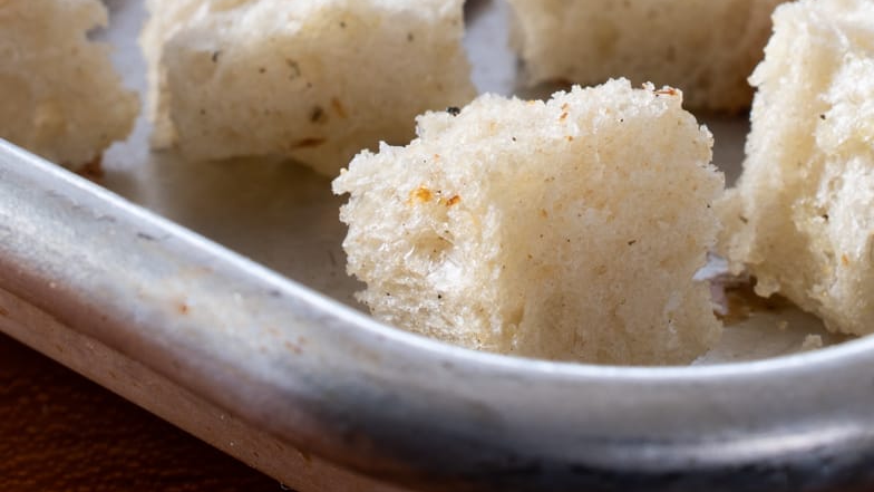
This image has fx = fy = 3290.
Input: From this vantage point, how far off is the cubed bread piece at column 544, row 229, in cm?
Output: 22.8 cm or so.
